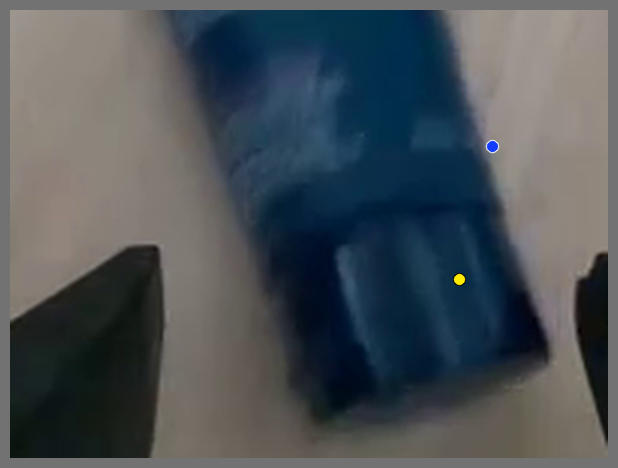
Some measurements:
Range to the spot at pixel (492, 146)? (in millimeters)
131 mm.
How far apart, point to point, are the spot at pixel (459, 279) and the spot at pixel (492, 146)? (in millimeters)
32 mm.
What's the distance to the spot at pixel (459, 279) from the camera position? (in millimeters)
105 mm.
